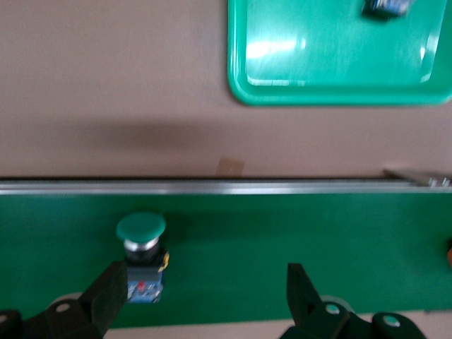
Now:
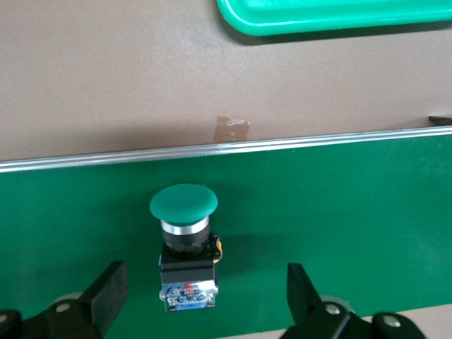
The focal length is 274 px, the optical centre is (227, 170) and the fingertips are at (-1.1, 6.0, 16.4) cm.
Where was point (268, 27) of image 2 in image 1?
[264, 99]
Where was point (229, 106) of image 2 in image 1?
[230, 150]
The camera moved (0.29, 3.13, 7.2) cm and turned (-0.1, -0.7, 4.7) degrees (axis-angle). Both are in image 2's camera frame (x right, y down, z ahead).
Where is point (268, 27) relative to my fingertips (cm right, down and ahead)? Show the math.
In image 1: (264, 99)
Lens distortion: small
Corrected for the turn = (264, 99) rotated by (0.1, 0.7, -4.7) degrees = (261, 95)
Parallax in y = 95 - 27 = 68 px
Pixels from centre = 95 - 170 = -75 px
Depth = (focal length * move down - pixels from centre * move ahead) / parallax = (274 * 3.13 - (-75) * 7.2) / 68 = (857.62 - (-540)) / 68 = 1397.62 / 68 = 20.6 cm
Right of the camera = (x - centre x) * depth / focal length = (268 - 227) * 20.6 / 274 = 3.1 cm
Down from the camera = (y - centre y) * depth / focal length = (27 - 170) * 20.6 / 274 = -10.8 cm
Offset = (right, down, depth) - fingertips = (3.1, -10.8, 20.6) - (-1.1, 6.0, 16.4) = (4.2, -16.8, 4.2) cm
Would the fingertips close on that exact spot? no
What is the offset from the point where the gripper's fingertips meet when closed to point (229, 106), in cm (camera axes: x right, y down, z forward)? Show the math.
In image 1: (230, 150)
Lens distortion: small
Corrected for the turn = (230, 150) rotated by (0.1, 0.7, -4.7) degrees = (232, 149)
Parallax in y = 149 - 106 = 43 px
Pixels from centre = 149 - 170 = -21 px
Depth = (focal length * move down - pixels from centre * move ahead) / parallax = (274 * 3.13 - (-21) * 7.2) / 43 = (857.62 - (-151.2)) / 43 = 1008.82 / 43 = 23.5 cm
Right of the camera = (x - centre x) * depth / focal length = (229 - 227) * 23.5 / 274 = 0.2 cm
Down from the camera = (y - centre y) * depth / focal length = (106 - 170) * 23.5 / 274 = -5.5 cm
Offset = (right, down, depth) - fingertips = (0.2, -5.5, 23.5) - (-1.1, 6.0, 16.4) = (1.3, -11.5, 7.1) cm
Would the fingertips close on that exact spot? no
